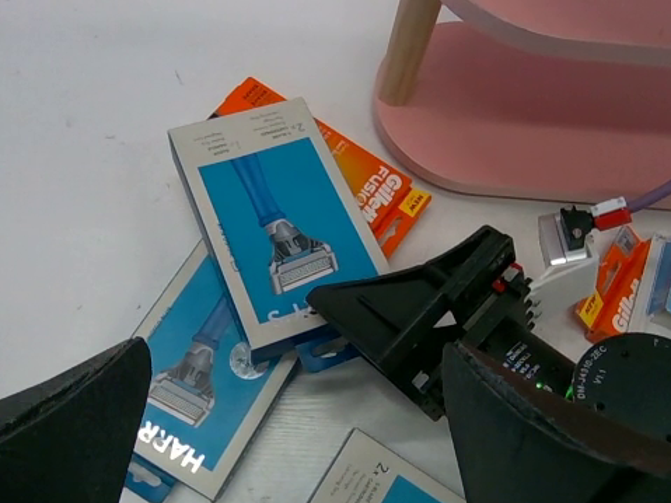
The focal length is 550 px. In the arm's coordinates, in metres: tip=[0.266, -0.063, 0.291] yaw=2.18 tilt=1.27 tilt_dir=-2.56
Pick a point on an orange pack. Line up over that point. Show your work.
Orange pack: at (604, 311)
Where the gripper would land: (289, 449)
Offset right in the image ≈ 0.247 m
Offset up in the image ≈ 0.106 m
Image right, in the arm's axes = (cos(yaw), sin(yaw)) = (cos(2.18), sin(2.18)) = (-0.572, 0.820)
Image up, in the arm's axes = (-sin(yaw), cos(yaw)) = (-0.820, -0.572)
Move = offset right × image right + offset up × image up = 0.247 × (-0.572, 0.820) + 0.106 × (-0.820, -0.572) = (-0.228, 0.142) m
New position = tip + move = (0.266, -0.063) + (-0.228, 0.142) = (0.038, 0.079) m
Length of the move = √((-0.228)² + 0.142²) = 0.269 m
Lined up already (within 0.02 m)? 0.269 ≥ 0.02, so no
